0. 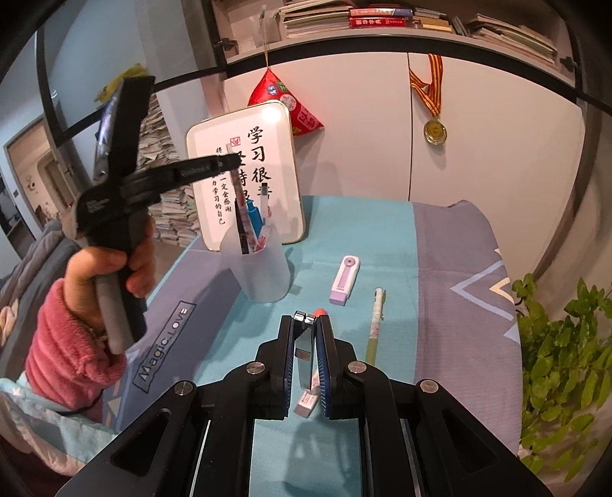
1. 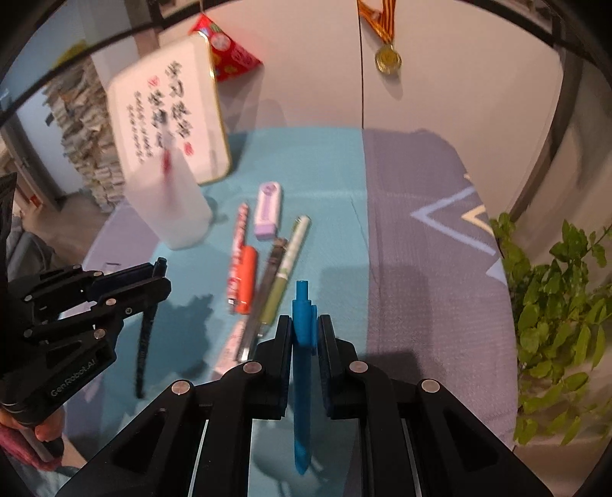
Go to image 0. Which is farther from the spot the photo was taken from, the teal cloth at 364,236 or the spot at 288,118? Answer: The teal cloth at 364,236.
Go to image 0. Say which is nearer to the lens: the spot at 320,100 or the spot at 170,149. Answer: The spot at 320,100.
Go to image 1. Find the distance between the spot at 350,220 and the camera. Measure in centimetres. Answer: 24.1 cm.
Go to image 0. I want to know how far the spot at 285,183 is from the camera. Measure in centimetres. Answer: 36.2 cm.
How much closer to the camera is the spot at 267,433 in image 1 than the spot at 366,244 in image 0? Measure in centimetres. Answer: 22.7 cm.
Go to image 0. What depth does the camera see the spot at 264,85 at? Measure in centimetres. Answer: 45.3 cm.
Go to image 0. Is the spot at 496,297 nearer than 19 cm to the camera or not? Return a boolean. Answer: False
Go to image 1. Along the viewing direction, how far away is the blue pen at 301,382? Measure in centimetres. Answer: 11.1 cm.
